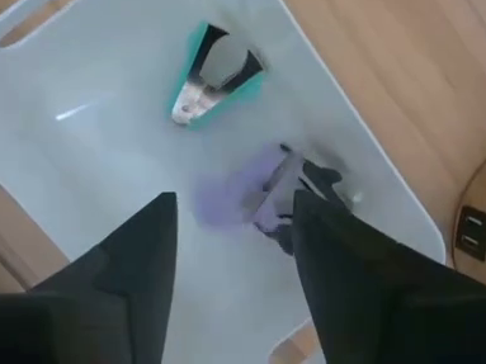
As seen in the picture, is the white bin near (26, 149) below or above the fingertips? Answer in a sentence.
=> The white bin near (26, 149) appears above the fingertips in the picture.
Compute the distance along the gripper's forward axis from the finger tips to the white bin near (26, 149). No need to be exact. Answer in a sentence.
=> The approach-axis offset between the TCP and the white bin near (26, 149) is 4 inches.
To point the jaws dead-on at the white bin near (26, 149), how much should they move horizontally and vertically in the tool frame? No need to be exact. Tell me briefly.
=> It's 4 inches to the left and 1 inch down.
